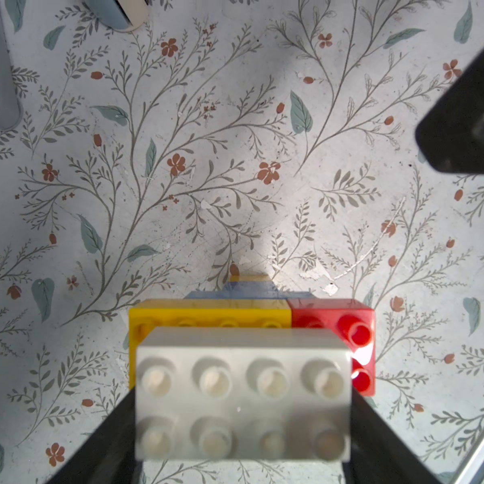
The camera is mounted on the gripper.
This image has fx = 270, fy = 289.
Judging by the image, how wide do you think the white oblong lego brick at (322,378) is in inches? It measures about 0.5 inches.
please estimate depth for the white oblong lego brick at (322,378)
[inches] 3.1 inches or so.
